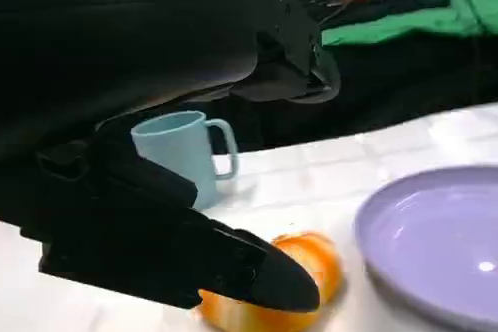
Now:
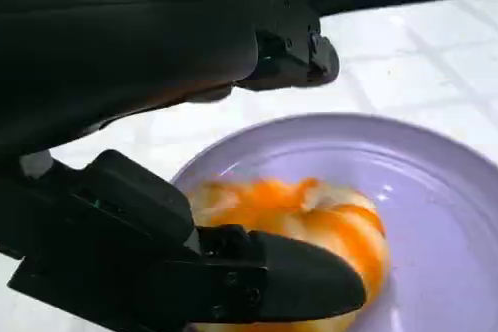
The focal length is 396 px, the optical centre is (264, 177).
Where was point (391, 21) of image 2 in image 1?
[483, 116]
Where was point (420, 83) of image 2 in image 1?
out of view
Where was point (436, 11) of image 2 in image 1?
out of view
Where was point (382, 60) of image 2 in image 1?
[484, 141]
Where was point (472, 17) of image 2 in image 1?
out of view
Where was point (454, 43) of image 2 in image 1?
out of view
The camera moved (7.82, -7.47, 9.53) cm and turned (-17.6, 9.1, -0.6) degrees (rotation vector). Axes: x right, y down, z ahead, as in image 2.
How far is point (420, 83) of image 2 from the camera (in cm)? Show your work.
Same point in image 1: out of view, so can't triangulate
Depth by eye ~ 34.4 cm
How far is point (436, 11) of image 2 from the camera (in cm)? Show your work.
Same point in image 1: out of view, so can't triangulate
Depth by eye ~ 46.4 cm
